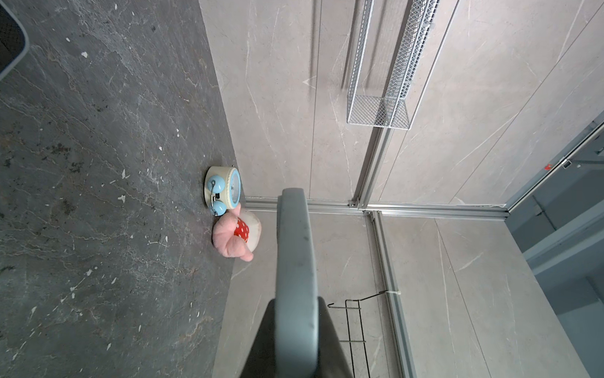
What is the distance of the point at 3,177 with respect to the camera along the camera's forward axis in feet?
0.518

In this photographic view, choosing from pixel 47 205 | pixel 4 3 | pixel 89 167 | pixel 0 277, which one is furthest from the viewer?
pixel 89 167

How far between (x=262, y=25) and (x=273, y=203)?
552mm

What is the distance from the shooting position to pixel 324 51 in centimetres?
52.1

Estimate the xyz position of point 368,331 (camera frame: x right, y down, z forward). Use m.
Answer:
(0.180, 0.360, 0.705)

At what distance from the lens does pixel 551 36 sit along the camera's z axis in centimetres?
48.4

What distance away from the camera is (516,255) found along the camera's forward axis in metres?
0.846

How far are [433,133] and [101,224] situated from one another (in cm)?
72.0

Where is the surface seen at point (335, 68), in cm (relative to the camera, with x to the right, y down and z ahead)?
(7.5, -25.4, 54.9)

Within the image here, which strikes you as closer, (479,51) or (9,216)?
(9,216)

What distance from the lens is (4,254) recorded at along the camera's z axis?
162mm

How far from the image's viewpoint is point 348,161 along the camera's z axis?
76.8cm

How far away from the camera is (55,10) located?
0.181 m

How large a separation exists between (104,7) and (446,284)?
0.946 meters

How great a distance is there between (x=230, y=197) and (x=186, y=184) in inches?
3.92

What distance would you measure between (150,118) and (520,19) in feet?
2.174

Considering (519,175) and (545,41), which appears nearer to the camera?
(545,41)

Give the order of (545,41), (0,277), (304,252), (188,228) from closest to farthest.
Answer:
(304,252) < (0,277) < (188,228) < (545,41)

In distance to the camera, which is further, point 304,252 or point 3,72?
point 3,72

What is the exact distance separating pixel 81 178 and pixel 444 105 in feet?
2.276

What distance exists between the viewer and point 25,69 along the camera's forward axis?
164mm

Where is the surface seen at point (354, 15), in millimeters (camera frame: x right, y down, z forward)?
(100, -315, 469)

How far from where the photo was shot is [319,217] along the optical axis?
0.916 metres
